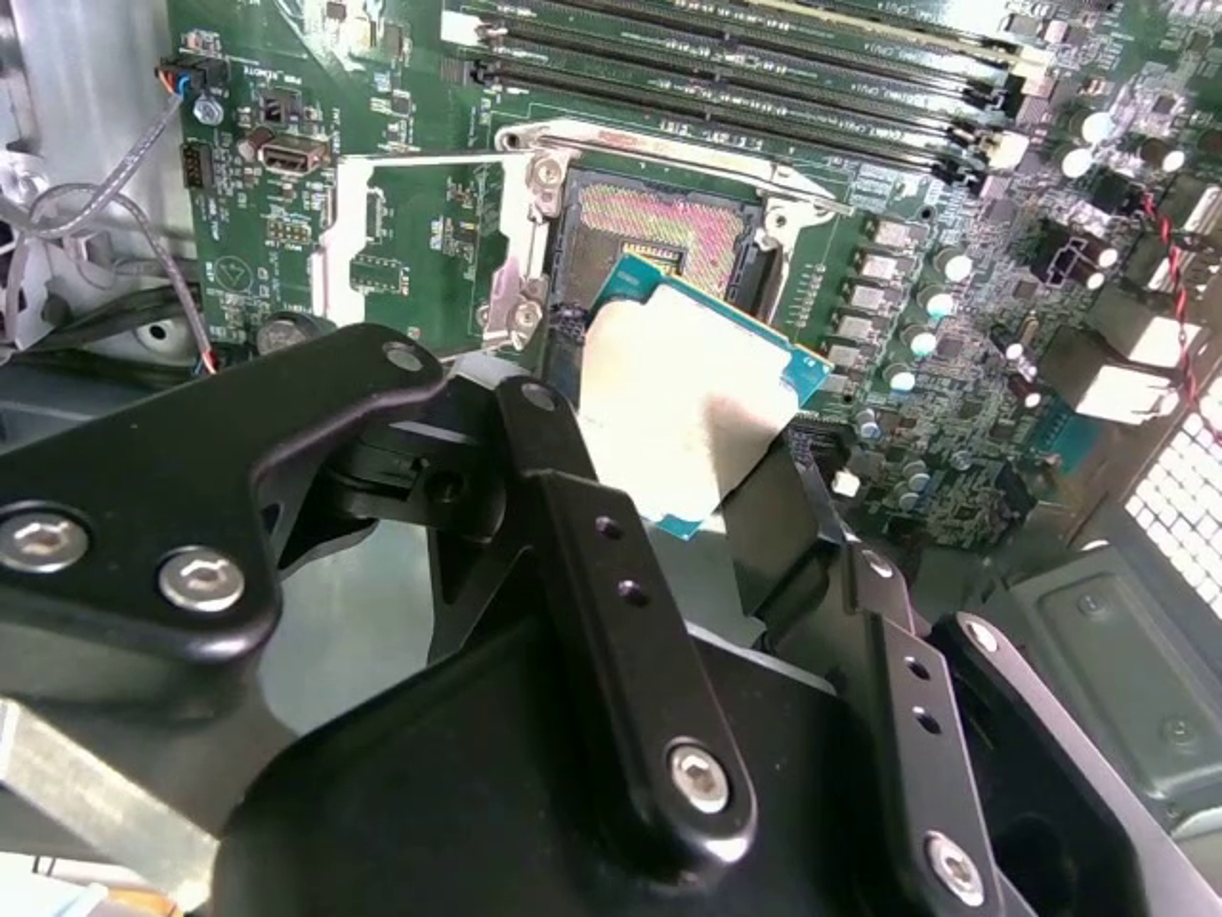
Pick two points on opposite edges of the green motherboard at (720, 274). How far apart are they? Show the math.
Real span ≈ 29.5 cm
Edges: (201, 274), (1125, 274)
Apparent span = 1125 − 201 = 924 px
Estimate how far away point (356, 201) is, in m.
0.182
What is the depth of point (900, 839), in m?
0.069
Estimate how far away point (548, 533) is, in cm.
8.7
